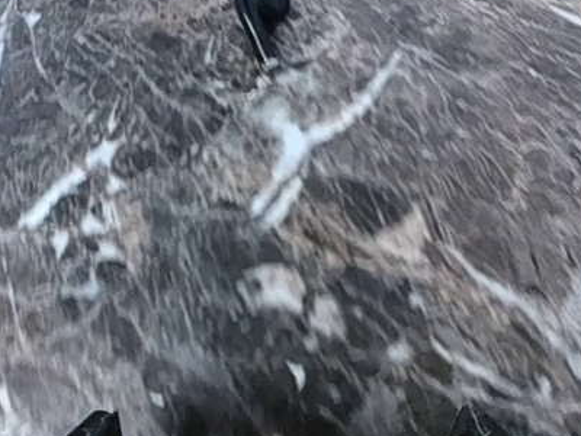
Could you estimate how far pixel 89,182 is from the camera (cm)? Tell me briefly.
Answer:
Roughly 14 cm from the viewpoint.
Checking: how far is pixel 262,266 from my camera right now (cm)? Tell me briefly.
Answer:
It's about 13 cm away.
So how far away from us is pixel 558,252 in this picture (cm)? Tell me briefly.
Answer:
I'd estimate 12 cm.
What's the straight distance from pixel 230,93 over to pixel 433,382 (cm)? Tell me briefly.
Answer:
Roughly 10 cm in a straight line.
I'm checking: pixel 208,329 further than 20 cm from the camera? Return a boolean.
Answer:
false
